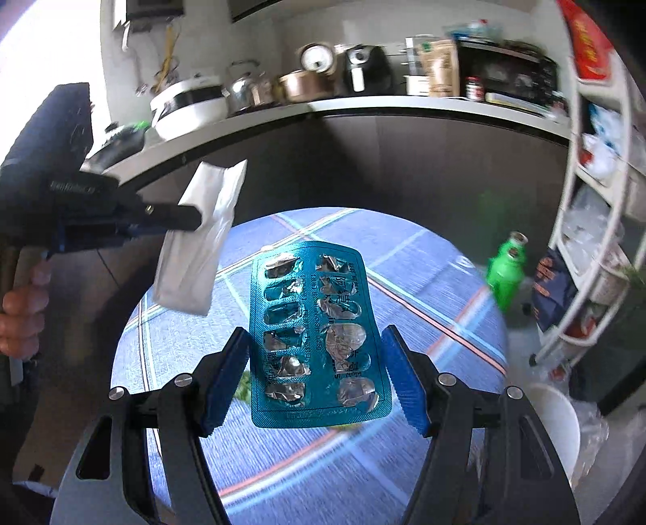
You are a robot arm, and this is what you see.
1. Could you estimate how far point (339, 358) is from the camera? A rough figure will do.
approximately 105 millimetres
2. Now determine: point (435, 195) or point (156, 404), which is farther from the camera?
point (435, 195)
3. Which is at less depth: point (397, 298) or point (307, 103)?
point (397, 298)
4. Calculate the distance from point (435, 195) to point (215, 472). A rough figure will do.
approximately 1120 millimetres
5. is the camera less than 300 millimetres away from point (215, 472)
Answer yes or no.
yes
6. Work out how far point (349, 452) is from the camera's viewpoint. A rough figure will do.
approximately 164 millimetres
7. Estimate the real-world distance between point (349, 452) and point (397, 298). A rough figure will do.
approximately 187 millimetres
